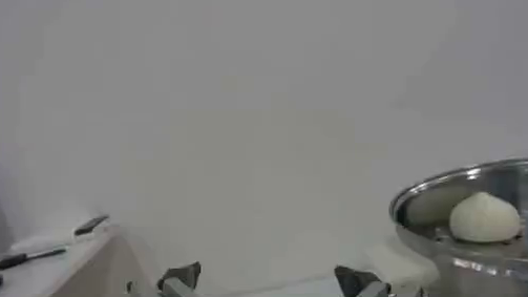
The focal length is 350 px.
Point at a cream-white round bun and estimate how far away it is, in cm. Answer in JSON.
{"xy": [483, 216], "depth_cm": 41.9}
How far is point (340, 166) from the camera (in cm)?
66.9
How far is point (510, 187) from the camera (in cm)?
45.7
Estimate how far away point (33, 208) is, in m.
0.710
